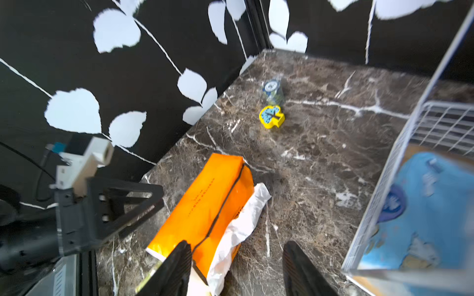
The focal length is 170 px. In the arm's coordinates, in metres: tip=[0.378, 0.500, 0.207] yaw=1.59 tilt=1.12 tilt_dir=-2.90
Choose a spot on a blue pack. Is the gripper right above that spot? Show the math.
Blue pack: pixel (423, 205)
Going straight down, the gripper lands at: (291, 265)
Offset right in the image ≈ 0.147 m
Offset up in the image ≈ 0.043 m
Image right, in the arm's axes = (cos(yaw), sin(yaw)) = (cos(1.59), sin(1.59)) = (-0.019, 1.000)
Image up, in the arm's axes = (-sin(yaw), cos(yaw)) = (-1.000, -0.019)
Move = offset right × image right + offset up × image up = 0.147 × (-0.019, 1.000) + 0.043 × (-1.000, -0.019) = (-0.046, 0.146) m
Goal = tip + move = (0.378, 0.500) + (-0.046, 0.146) = (0.332, 0.646) m
Distance to move = √((-0.046)² + 0.146²) = 0.153 m
Lined up (within 0.02 m)? 0.153 ≥ 0.02, so no
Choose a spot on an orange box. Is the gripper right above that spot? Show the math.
Orange box: pixel (204, 202)
Going straight down, the gripper lands at: (291, 265)
Offset right in the image ≈ -0.081 m
Offset up in the image ≈ 0.061 m
Image right, in the arm's axes = (cos(yaw), sin(yaw)) = (cos(1.59), sin(1.59)) = (-0.019, 1.000)
Image up, in the arm's axes = (-sin(yaw), cos(yaw)) = (-1.000, -0.019)
Move = offset right × image right + offset up × image up = -0.081 × (-0.019, 1.000) + 0.061 × (-1.000, -0.019) = (-0.059, -0.082) m
Goal = tip + move = (0.378, 0.500) + (-0.059, -0.082) = (0.319, 0.418) m
Distance to move = √((-0.059)² + (-0.082)²) = 0.101 m
Lined up (within 0.02 m)? 0.101 ≥ 0.02, so no
